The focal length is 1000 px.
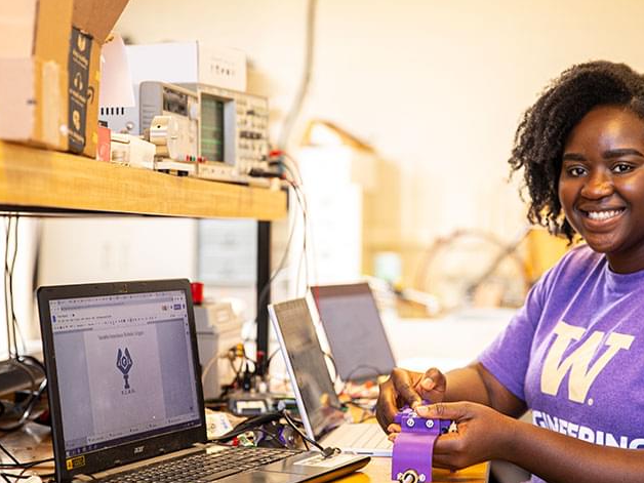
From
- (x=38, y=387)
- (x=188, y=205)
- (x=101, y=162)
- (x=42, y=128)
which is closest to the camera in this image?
(x=42, y=128)

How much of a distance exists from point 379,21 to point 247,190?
347 centimetres

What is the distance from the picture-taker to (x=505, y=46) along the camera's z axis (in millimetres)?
5253

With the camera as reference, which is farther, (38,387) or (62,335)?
(38,387)

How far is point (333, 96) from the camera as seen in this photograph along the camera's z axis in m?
5.39

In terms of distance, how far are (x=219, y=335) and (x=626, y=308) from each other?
0.88 meters

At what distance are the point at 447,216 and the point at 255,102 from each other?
3.26 metres

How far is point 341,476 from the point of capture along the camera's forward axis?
4.89 feet

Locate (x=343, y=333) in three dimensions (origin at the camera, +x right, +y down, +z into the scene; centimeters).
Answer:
(5, 23, 245)

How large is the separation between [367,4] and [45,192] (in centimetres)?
444

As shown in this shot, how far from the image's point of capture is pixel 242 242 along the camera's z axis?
5.29 metres

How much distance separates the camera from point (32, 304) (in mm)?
5085

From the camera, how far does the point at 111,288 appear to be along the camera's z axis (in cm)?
148

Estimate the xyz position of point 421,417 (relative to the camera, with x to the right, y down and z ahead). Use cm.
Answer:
(14, 25, 142)

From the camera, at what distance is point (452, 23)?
17.4 ft

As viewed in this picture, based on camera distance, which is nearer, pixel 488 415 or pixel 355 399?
pixel 488 415

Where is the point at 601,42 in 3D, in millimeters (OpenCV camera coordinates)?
(1466, -1043, 5175)

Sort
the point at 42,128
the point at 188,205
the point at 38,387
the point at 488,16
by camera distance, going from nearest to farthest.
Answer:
the point at 42,128 < the point at 188,205 < the point at 38,387 < the point at 488,16

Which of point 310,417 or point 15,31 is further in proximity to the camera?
point 310,417

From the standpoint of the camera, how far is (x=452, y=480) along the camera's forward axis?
5.00 feet

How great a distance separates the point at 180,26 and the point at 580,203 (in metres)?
4.09

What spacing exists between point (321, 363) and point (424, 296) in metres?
3.02

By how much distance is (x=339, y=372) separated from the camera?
238 cm
